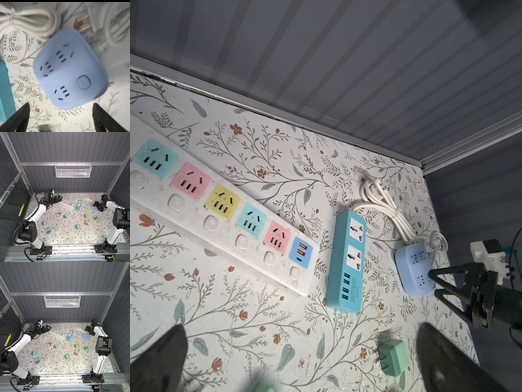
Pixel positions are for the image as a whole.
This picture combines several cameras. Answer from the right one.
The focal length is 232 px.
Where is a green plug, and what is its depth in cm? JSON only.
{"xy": [394, 356], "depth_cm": 38.2}
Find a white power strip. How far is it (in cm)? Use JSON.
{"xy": [185, 198], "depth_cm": 26.2}
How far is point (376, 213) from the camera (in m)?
0.522
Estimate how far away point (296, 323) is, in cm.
32.8
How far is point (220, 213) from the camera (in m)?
0.280
